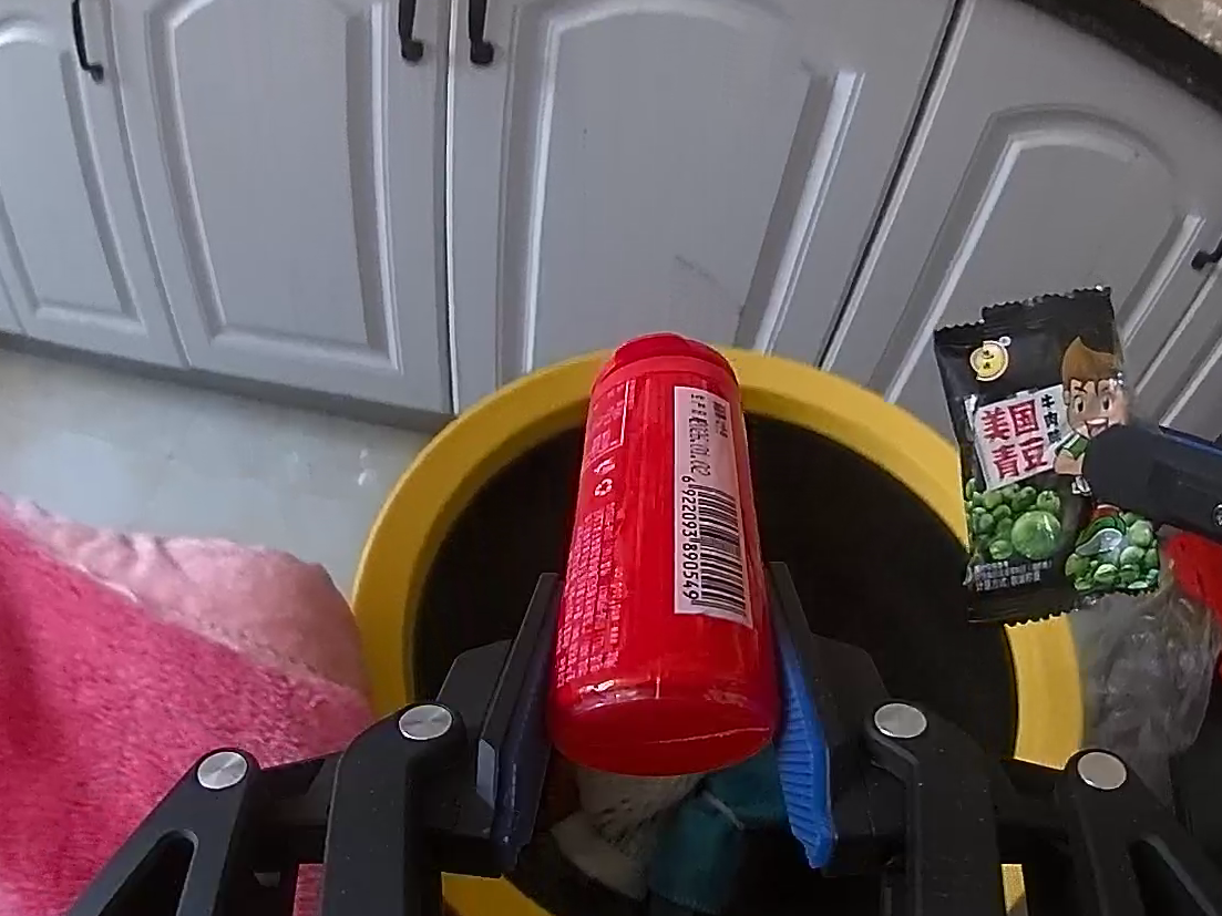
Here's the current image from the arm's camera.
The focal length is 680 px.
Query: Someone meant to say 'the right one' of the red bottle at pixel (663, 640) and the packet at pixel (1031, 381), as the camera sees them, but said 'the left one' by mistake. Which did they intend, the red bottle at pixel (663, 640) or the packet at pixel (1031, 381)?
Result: the packet
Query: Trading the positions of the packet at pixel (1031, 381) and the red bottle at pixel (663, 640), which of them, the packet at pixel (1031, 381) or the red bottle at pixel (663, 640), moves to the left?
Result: the packet
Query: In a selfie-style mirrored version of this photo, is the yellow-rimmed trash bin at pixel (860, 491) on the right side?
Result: no
